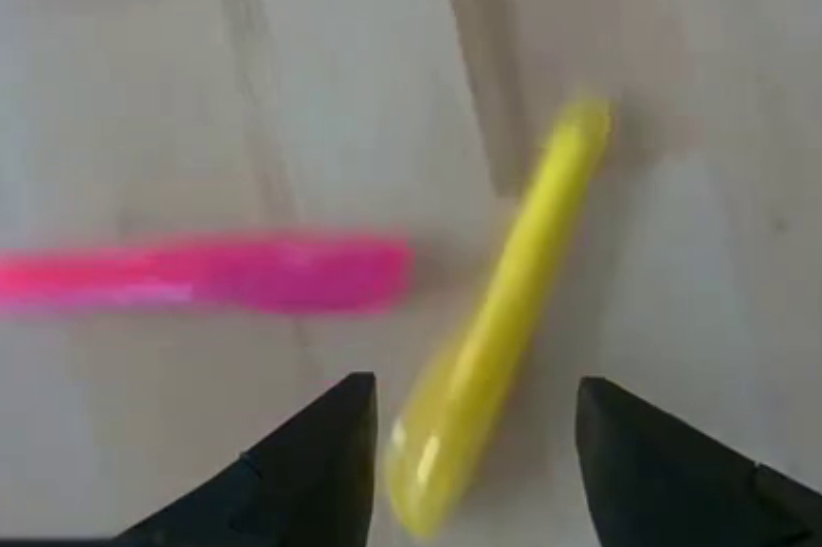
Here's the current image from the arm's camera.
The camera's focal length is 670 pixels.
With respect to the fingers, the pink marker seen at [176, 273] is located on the left.
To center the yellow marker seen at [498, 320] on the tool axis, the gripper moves 0 cm right and 1 cm up.
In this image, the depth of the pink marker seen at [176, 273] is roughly 12 cm.
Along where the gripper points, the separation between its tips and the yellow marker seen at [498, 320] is 2 cm.
